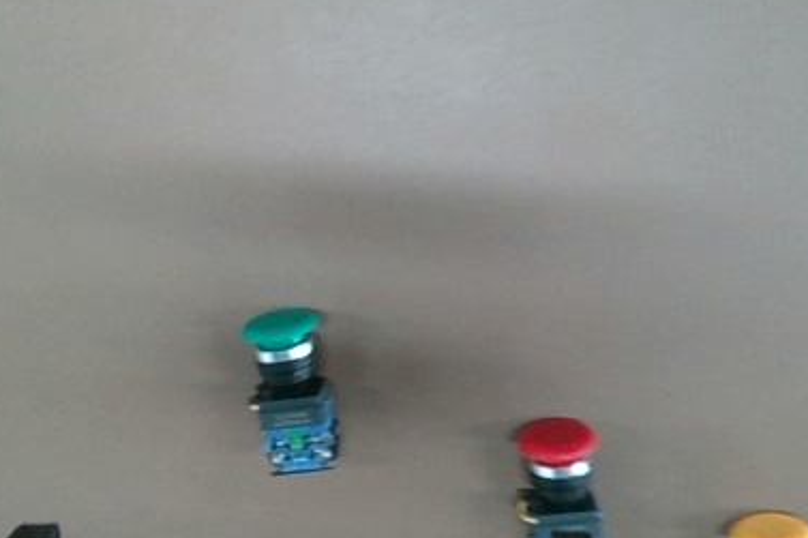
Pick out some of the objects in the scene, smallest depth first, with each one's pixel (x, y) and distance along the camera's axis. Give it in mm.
1. green push button: [277, 329], 411 mm
2. red push button: [560, 440], 413 mm

